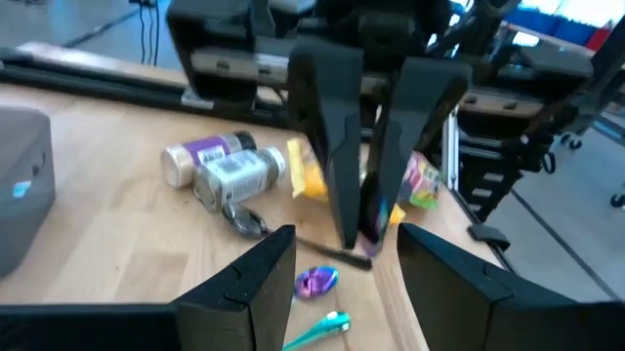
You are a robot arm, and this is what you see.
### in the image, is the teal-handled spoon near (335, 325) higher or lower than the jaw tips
Lower

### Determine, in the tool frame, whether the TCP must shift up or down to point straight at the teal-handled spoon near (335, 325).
Down

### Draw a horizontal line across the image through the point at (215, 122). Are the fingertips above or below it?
Below

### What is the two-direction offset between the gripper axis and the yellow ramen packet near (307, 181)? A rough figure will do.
2 cm left, then 7 cm down

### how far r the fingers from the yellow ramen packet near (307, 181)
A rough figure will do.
About 24 cm

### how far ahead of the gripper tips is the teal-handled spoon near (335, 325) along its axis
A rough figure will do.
About 11 cm

